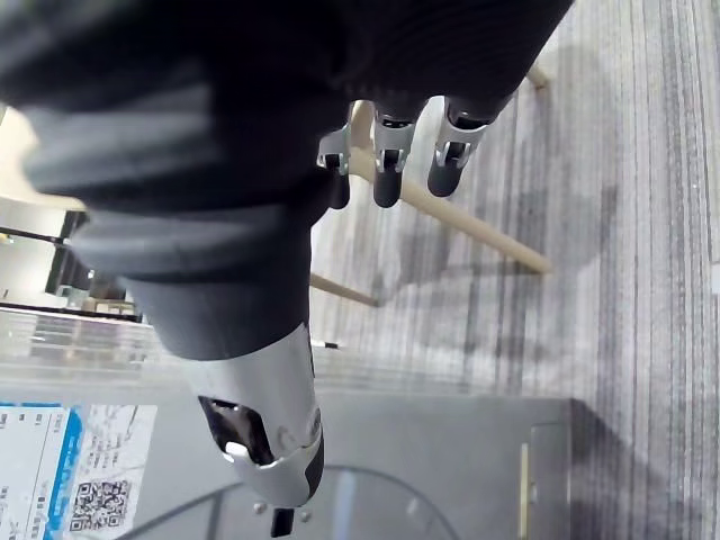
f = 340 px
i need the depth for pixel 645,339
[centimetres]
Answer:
42.9 cm
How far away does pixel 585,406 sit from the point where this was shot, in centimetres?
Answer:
46.1 cm
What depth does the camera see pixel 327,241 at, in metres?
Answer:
1.110 m
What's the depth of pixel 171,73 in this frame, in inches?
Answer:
1.5 in
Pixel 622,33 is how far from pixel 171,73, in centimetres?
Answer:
75.3 cm
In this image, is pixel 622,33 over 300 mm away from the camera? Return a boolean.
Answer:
True
